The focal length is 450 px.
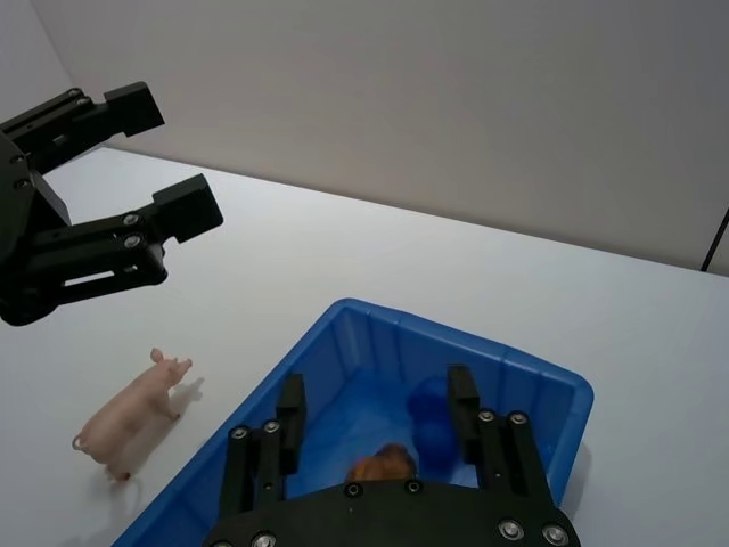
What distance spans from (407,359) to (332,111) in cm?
34.0

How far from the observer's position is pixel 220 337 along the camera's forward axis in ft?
1.40

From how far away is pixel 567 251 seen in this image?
1.489 feet

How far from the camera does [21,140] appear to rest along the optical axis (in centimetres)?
17.9

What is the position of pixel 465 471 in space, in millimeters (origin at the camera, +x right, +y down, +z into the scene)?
(67, 129, 293)

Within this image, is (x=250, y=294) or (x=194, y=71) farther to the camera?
(x=194, y=71)

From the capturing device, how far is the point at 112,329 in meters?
0.46

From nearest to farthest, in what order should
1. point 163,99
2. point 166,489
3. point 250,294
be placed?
point 166,489, point 250,294, point 163,99

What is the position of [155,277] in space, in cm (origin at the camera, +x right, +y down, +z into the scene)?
(-6.8, 0.1, 14.6)

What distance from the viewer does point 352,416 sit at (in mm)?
336

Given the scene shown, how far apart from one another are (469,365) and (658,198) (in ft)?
0.85

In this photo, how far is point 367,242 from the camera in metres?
0.51

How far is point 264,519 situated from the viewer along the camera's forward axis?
10.5cm

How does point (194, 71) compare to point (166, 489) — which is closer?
point (166, 489)

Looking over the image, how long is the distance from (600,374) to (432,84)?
12.22 inches

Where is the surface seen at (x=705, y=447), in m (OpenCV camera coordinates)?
(0.222, 0.112, 0.288)

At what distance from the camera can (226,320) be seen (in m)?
0.45

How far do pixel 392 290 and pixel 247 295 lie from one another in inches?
5.97

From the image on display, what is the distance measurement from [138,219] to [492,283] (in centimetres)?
35.3

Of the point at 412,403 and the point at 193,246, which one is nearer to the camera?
the point at 412,403

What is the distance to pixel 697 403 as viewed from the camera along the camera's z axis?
31.1cm

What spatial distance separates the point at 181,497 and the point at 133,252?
164 mm

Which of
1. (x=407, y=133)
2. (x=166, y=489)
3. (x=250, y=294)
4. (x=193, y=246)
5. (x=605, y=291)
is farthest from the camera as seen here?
(x=193, y=246)
